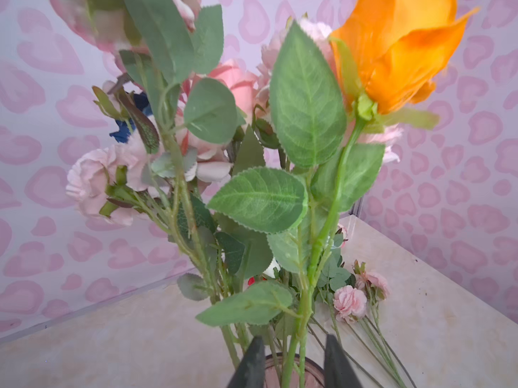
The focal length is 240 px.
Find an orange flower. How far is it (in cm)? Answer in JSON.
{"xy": [400, 36], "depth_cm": 10.9}
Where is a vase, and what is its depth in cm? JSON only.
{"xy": [314, 383], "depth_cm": 22.1}
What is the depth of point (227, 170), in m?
0.175
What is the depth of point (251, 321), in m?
0.139
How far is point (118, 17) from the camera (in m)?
0.136
